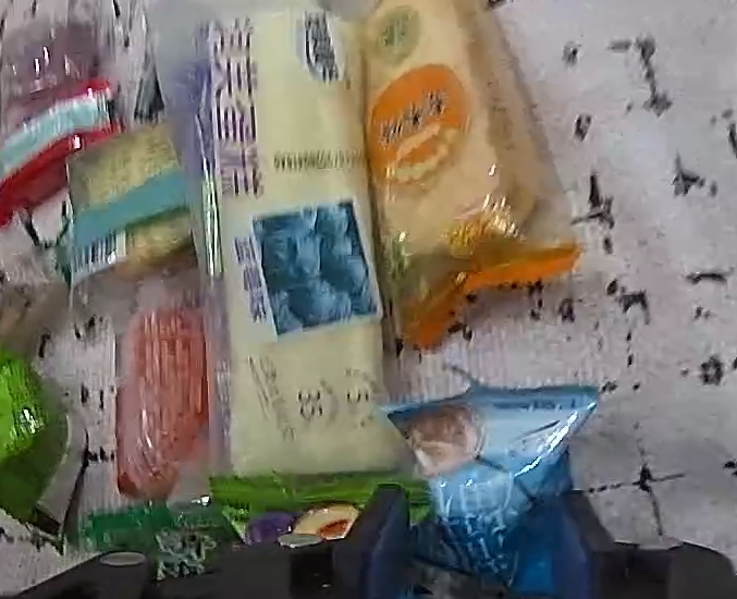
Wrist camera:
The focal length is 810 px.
How far is the point at (603,11) away from the point at (679,148)? Answer in mm. No need to be exact. Answer: 48 mm
Quick one: depth of the point at (493,297)? Answer in mm. No need to be exact. Answer: 190 mm
Camera-to-point at (106,82) range? Answer in mm. No need to be exact. Answer: 266 mm
